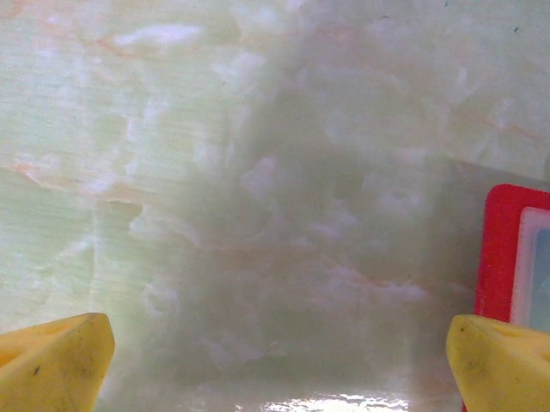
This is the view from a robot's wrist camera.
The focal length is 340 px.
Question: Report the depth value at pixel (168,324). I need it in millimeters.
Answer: 112 millimeters

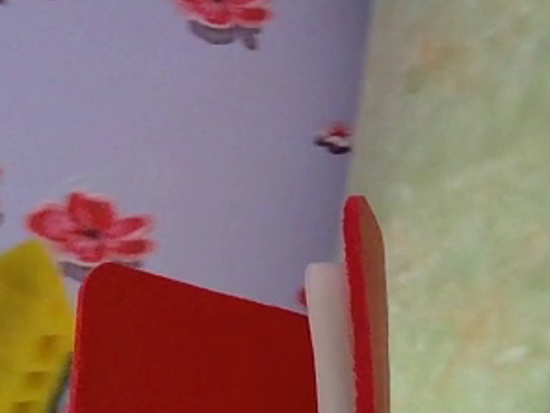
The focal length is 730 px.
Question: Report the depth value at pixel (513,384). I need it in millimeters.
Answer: 383 millimeters

